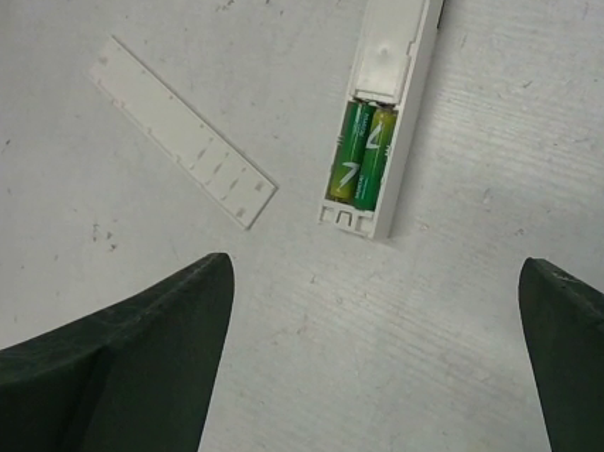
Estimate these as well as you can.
<question>Side offset from my fingertips to the remote located at (402, 19)? Reply in plain English.</question>
<answer>1.1 cm right to line up with the remote located at (402, 19).</answer>
<question>How far should I advance the hand so its fingertips are level with the remote located at (402, 19)? Reply in plain English.</question>
<answer>That'd be 13.2 cm.</answer>
